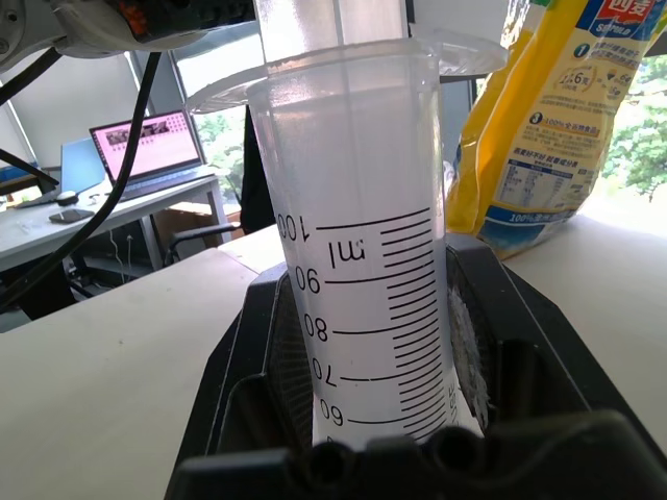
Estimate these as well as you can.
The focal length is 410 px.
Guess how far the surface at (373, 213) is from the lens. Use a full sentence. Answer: From the look of it, the surface at (373, 213) is 7.1 centimeters from the camera.
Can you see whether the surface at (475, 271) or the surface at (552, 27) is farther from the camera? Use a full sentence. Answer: Depth comparison of the surface at (475, 271) and the surface at (552, 27): the farther is the surface at (552, 27).
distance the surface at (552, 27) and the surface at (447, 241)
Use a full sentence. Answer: A straight line from the surface at (552, 27) to the surface at (447, 241) would be 29.3 centimeters long.
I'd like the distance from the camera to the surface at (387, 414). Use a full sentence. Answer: Looking through the camera, the surface at (387, 414) is about 8.3 centimeters away.
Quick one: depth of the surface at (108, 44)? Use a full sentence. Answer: The surface at (108, 44) appears at a camera distance of 17.9 centimeters.
